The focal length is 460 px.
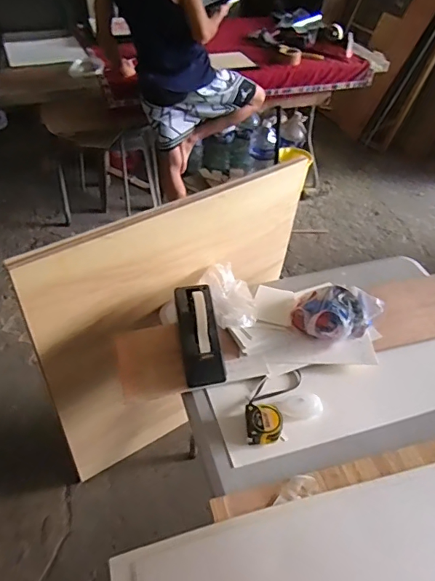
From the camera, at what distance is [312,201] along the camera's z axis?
272.3cm

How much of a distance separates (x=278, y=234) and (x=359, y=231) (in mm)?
1487

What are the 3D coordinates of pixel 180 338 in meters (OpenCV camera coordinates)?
(-0.074, 0.098, 0.933)

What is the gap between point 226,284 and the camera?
41.88 inches

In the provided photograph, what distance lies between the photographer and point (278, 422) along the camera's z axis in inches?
32.71

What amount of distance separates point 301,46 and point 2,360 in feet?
6.976

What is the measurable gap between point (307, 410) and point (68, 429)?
680 millimetres

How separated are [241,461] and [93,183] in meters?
2.199

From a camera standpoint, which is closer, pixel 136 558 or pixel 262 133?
pixel 136 558

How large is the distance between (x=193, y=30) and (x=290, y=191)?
100.3 centimetres

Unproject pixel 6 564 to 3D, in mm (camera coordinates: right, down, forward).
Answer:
(-608, 790, 1335)

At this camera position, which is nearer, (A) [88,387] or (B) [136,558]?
(B) [136,558]

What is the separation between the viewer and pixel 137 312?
104.4cm

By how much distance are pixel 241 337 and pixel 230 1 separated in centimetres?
160.6

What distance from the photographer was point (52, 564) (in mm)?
1341

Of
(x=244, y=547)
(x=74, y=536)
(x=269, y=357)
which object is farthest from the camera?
(x=74, y=536)

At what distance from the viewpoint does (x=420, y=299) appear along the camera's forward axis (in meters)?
1.108

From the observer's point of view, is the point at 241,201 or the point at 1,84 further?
the point at 1,84

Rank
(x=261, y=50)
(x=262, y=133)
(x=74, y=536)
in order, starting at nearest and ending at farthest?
(x=74, y=536) < (x=261, y=50) < (x=262, y=133)

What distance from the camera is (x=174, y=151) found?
2133 mm

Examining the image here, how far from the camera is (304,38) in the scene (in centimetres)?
247.0

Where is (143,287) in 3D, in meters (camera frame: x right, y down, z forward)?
(-0.161, -0.006, 1.007)

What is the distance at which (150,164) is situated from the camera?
2488mm
